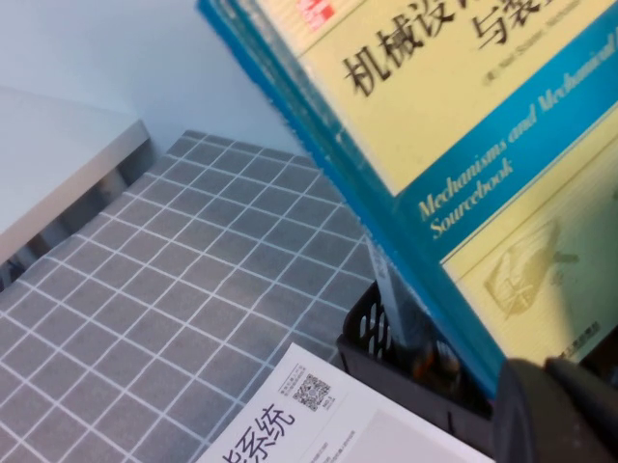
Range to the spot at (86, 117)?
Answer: 33.6 inches
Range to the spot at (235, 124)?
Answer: 28.6 inches
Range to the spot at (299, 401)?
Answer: 16.1 inches
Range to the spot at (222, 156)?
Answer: 28.1 inches
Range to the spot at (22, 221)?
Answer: 28.8 inches
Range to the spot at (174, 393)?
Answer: 19.5 inches
